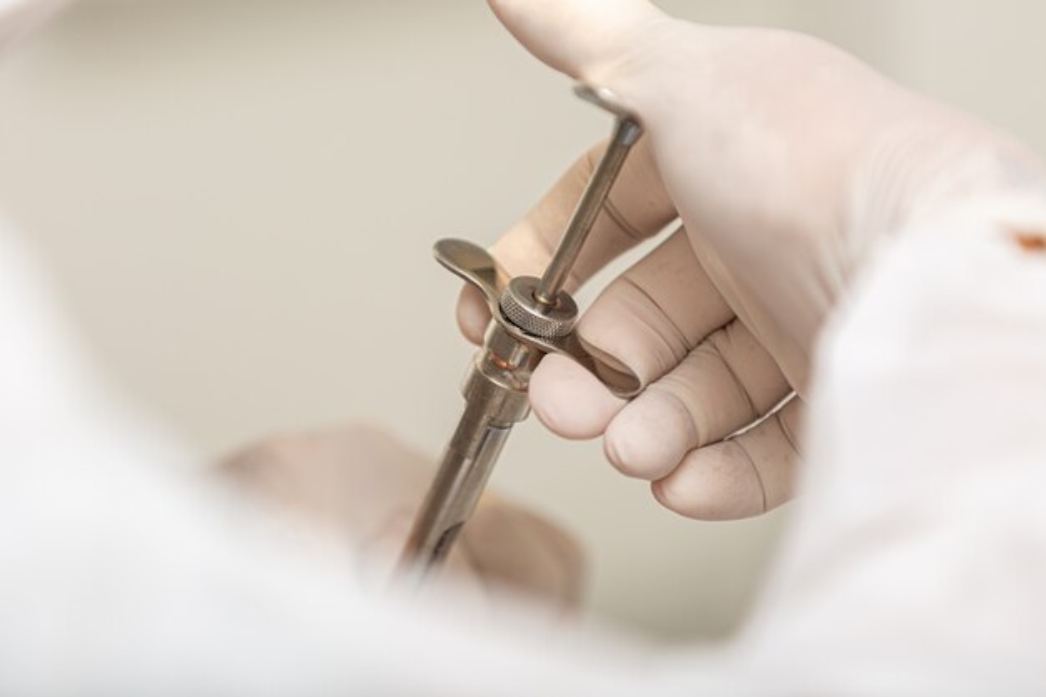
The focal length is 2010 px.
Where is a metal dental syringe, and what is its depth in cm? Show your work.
Pixel: (513, 353)
Edge pixels: (420, 577), (617, 106)
Span in the image = sqrt((617 - 420)^2 + (577 - 106)^2) = 511 px
Real span: about 14.2 cm
Distance = focal length * real span / span in the image = 2010 * 14.2 / 511 = 55.9 cm
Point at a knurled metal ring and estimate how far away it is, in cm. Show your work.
Pixel: (537, 311)
Edge pixels: (503, 293), (572, 326)
Span in the image = sqrt((572 - 503)^2 + (326 - 293)^2) = 76 px
Real span: about 2.0 cm
Distance = focal length * real span / span in the image = 2010 * 2.0 / 76 = 52.9 cm
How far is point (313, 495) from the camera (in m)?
0.791
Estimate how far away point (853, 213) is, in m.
0.489
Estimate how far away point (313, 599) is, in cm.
38.4
